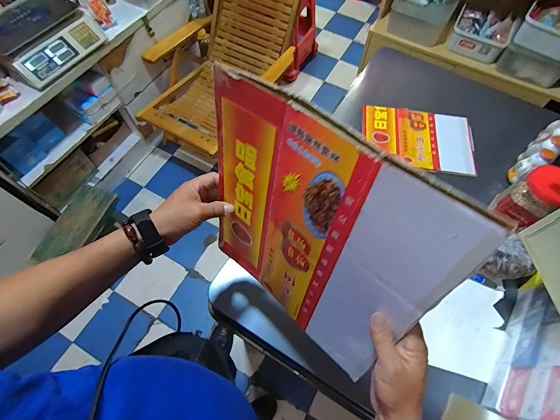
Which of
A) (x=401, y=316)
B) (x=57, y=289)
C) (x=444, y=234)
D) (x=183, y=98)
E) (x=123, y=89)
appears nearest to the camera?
(x=444, y=234)

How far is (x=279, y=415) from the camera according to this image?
47.27 inches

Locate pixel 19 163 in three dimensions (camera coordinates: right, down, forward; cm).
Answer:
(-101.9, -18.1, 122.5)

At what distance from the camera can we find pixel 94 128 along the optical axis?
138.2 centimetres

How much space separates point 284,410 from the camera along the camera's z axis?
1.21m

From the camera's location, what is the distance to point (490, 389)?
1.919 ft

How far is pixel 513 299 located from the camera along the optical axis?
2.199 ft

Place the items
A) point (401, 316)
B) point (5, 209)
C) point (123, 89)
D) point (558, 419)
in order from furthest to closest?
point (123, 89) > point (5, 209) > point (558, 419) > point (401, 316)

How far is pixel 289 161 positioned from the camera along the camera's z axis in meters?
0.33

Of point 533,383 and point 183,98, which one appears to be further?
point 183,98

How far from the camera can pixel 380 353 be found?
32.5cm

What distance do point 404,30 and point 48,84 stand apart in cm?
147.2

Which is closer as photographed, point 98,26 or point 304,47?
point 98,26

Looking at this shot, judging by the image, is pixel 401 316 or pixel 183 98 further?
pixel 183 98

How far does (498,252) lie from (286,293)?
522 millimetres

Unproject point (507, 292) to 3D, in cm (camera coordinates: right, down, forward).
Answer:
(51.1, 18.6, 68.4)

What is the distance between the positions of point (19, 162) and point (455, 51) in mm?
1858

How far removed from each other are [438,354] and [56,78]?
4.800 ft

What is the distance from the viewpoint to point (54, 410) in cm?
25.6

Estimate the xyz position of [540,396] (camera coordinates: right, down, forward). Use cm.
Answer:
(41.5, 29.7, 48.2)

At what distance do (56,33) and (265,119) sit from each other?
123.5cm

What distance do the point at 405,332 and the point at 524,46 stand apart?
142.2 centimetres

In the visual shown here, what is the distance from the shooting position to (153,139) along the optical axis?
168.7cm
